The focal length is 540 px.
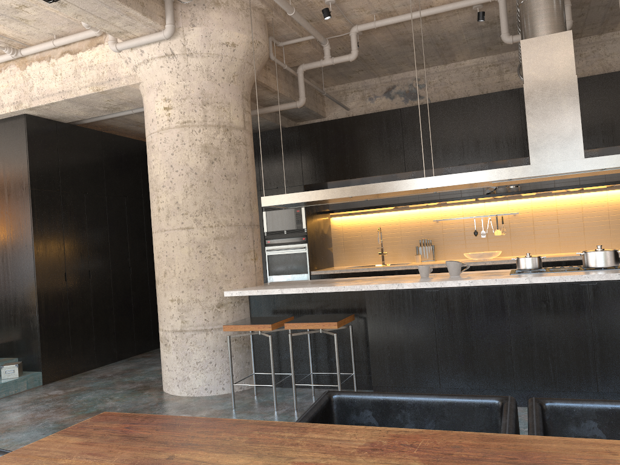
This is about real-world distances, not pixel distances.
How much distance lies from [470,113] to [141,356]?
532 centimetres

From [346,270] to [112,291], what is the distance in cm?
310

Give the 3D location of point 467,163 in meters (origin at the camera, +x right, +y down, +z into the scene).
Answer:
(1.98, -0.87, 6.73)

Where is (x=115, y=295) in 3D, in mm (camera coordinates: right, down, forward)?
(-2548, 823, 7052)

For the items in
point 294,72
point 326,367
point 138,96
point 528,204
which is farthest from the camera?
point 528,204

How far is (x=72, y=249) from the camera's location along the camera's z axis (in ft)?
21.1

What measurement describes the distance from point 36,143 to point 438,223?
17.6ft

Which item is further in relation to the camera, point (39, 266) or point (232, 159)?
point (39, 266)

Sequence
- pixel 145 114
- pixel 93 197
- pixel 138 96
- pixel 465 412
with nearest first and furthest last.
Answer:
pixel 465 412
pixel 145 114
pixel 138 96
pixel 93 197

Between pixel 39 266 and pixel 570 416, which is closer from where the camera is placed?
pixel 570 416

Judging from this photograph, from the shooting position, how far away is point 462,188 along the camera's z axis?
15.5 feet

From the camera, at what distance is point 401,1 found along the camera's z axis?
565 centimetres

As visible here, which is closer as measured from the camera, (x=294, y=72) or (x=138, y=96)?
(x=138, y=96)

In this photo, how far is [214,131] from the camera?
5059 mm

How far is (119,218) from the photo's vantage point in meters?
7.23

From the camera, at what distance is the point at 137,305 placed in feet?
24.3

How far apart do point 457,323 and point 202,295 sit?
2.29m

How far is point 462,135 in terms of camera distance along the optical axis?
6749 mm

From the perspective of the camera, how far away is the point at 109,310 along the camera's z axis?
693cm

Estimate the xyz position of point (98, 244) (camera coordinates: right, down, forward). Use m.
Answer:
(-2.69, 0.15, 6.83)

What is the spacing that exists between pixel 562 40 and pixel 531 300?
1990 millimetres

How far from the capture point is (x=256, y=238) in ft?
17.6

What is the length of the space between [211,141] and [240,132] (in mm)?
345
